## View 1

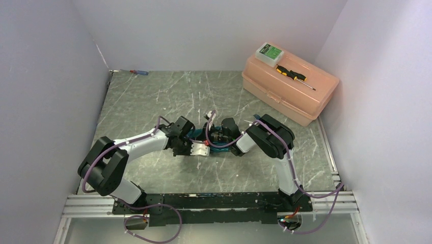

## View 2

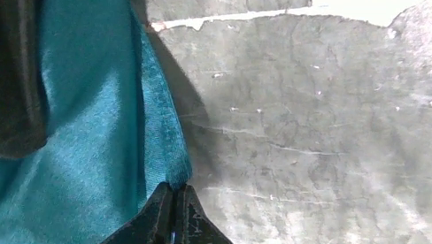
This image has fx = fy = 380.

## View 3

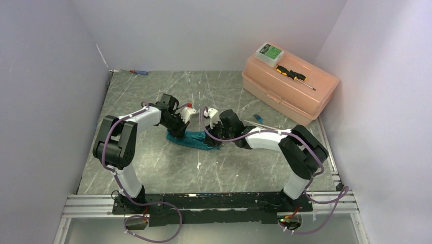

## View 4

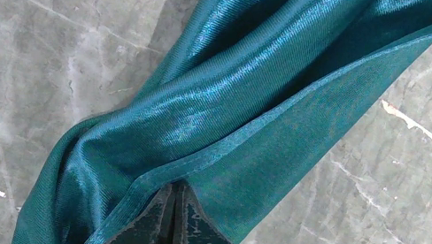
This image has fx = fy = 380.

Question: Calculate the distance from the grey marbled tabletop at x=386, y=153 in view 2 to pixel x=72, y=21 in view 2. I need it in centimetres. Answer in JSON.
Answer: {"value_cm": 11.6}

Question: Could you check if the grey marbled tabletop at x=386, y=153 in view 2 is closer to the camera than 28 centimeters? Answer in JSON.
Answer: {"value": true}

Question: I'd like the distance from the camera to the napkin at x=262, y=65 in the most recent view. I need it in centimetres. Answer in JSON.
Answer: {"value_cm": 12.5}

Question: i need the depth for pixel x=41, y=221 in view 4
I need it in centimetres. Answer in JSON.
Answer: {"value_cm": 13.1}

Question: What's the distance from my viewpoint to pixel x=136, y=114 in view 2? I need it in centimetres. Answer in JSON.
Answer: {"value_cm": 14.3}

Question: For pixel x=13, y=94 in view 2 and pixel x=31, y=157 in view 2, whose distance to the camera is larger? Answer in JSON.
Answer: {"value": "pixel x=31, y=157 in view 2"}

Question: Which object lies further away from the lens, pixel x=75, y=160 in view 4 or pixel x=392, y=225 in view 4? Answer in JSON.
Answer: {"value": "pixel x=392, y=225 in view 4"}

